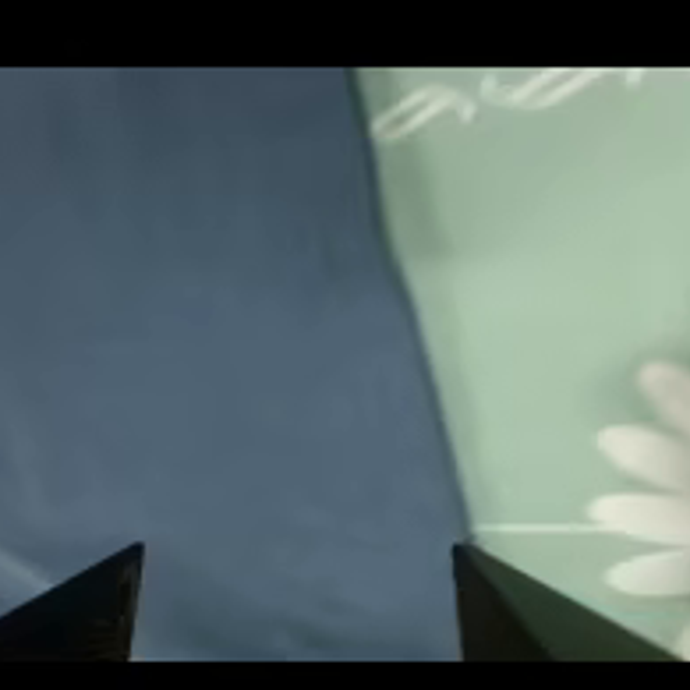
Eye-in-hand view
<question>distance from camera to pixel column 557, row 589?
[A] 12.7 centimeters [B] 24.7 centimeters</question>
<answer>B</answer>
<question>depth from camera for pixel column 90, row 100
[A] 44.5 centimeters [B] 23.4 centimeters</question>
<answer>B</answer>
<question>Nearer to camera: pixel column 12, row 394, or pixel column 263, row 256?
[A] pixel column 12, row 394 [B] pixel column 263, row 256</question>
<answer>B</answer>
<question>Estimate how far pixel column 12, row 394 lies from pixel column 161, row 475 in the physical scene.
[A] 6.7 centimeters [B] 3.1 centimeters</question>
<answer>A</answer>
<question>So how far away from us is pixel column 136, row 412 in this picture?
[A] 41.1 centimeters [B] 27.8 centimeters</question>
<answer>B</answer>
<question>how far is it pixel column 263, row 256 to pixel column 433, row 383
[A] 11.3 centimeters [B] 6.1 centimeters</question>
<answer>B</answer>
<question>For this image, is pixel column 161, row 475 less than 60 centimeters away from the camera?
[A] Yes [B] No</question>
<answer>A</answer>
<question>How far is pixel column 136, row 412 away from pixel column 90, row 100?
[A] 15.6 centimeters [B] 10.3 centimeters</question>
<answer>B</answer>
